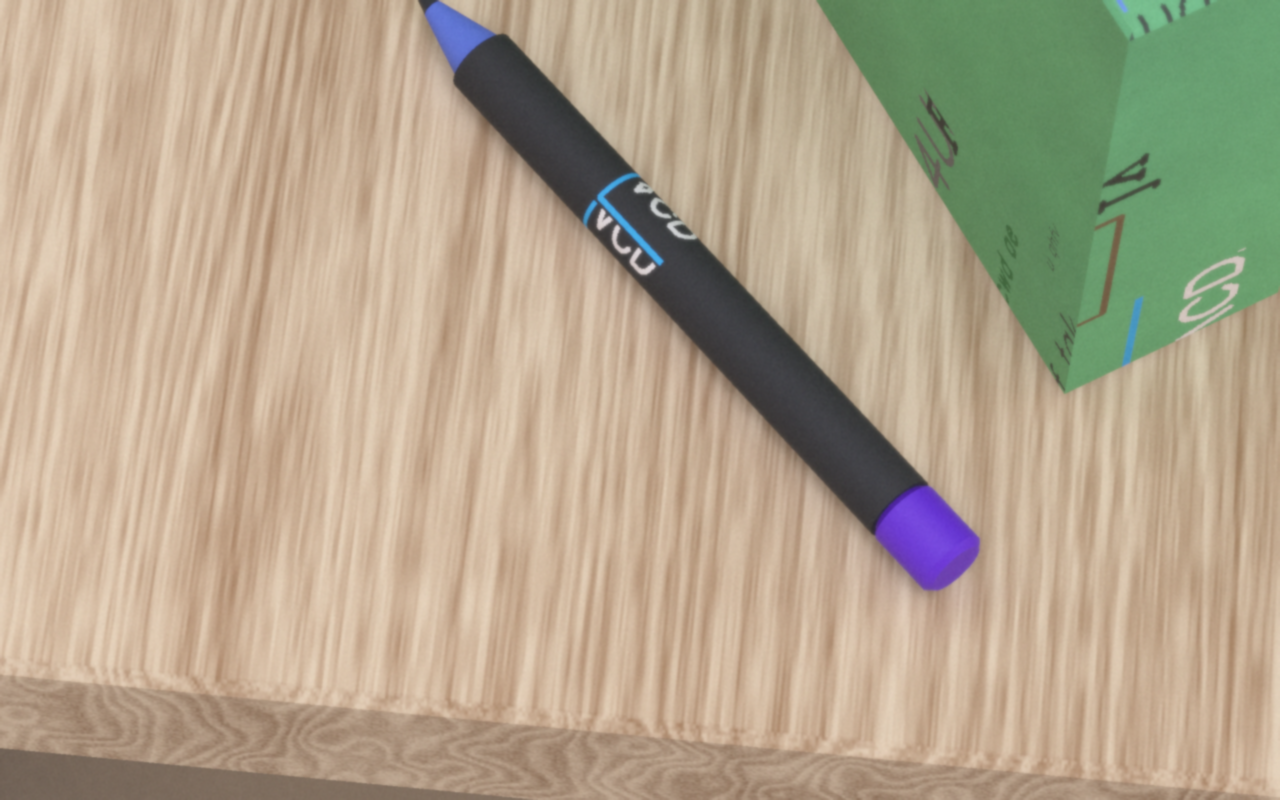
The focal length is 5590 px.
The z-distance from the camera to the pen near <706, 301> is 30.6 inches.
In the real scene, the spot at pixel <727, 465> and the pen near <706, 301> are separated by 0.9 inches, point to point.
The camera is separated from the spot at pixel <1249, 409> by 30.8 inches.
